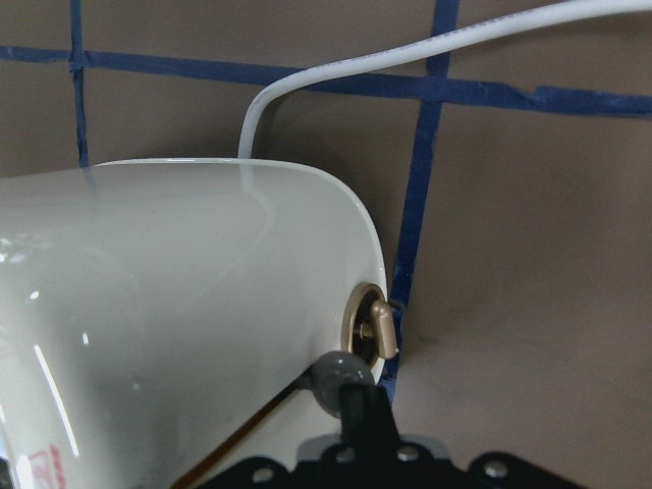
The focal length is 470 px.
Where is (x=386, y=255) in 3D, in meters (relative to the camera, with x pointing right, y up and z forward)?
(0.027, -0.007, 0.235)

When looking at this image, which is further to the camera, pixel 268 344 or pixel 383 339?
pixel 383 339

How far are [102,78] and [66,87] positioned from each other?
1.50 inches

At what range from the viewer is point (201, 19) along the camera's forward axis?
25.6 cm

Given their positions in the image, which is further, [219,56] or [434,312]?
[219,56]

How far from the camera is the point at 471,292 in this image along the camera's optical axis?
0.220m

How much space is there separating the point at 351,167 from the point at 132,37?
6.40 inches

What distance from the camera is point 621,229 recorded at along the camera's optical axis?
18.4 centimetres

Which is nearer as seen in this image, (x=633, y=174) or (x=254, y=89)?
(x=633, y=174)

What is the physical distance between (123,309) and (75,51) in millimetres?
266

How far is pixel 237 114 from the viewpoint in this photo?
0.850 ft

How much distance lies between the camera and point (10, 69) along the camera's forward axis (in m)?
0.346

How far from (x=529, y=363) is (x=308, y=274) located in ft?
0.385

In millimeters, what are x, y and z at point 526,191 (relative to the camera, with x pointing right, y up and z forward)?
(82, 21, 198)

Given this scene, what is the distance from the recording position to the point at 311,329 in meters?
0.166

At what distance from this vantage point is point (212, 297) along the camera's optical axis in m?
0.134

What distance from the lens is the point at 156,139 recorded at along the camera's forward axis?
0.292m

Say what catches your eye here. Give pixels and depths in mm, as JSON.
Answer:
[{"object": "brass-coloured knob", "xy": [373, 327], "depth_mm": 195}]
